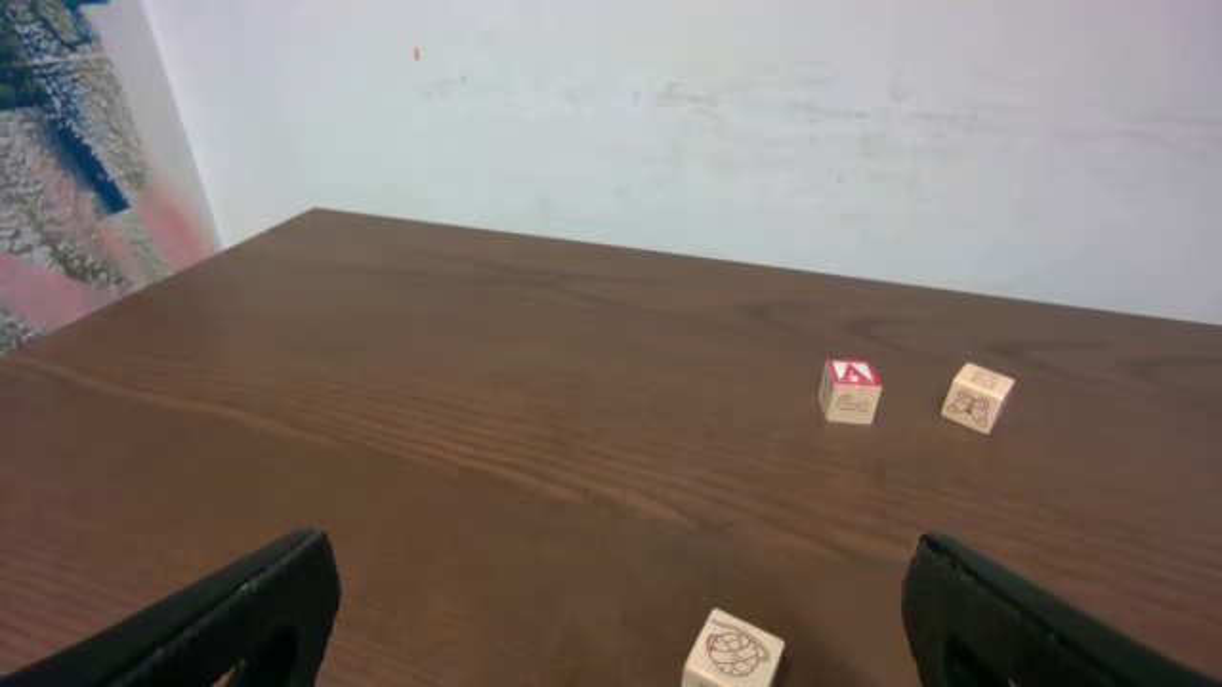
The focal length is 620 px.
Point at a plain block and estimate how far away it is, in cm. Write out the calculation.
Location: (978, 397)
Endpoints: (964, 424), (989, 368)
Apparent size = sqrt((989 - 964)**2 + (424 - 368)**2) = 61 px
Actual size ~ 3.9 cm
Depth = focal length * actual size / apparent size = 620 * 3.9 / 61 = 39.6 cm
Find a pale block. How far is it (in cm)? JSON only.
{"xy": [736, 651], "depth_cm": 23.6}
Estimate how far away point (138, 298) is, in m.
0.529
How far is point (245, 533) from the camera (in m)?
0.316
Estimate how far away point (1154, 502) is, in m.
0.347
